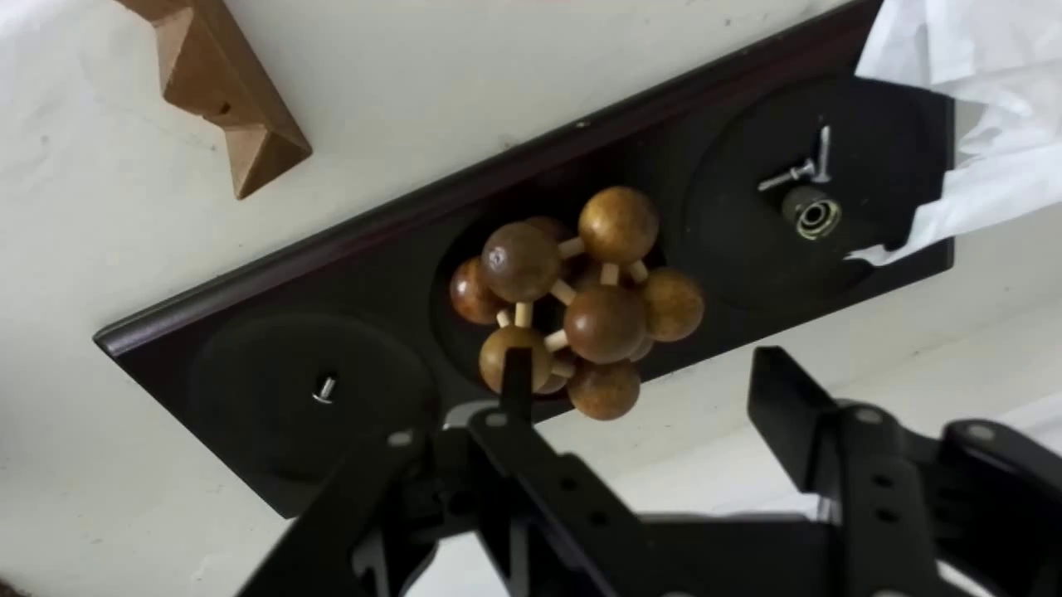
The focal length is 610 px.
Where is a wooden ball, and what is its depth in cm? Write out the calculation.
Location: (604, 324)
Edges: (563, 330), (647, 316)
Span in the image = sqrt((647 - 563)**2 + (330 - 316)**2) = 85 px
Physical span ~ 2.4 cm
Depth = focal length * physical span / span in the image = 610 * 2.4 / 85 = 17.2 cm
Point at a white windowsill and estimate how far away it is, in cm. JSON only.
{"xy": [397, 90], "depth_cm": 18.4}
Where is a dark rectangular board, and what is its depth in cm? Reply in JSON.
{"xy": [333, 274], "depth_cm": 20.4}
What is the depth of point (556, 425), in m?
0.268
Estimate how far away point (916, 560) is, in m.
0.076
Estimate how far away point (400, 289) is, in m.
0.211
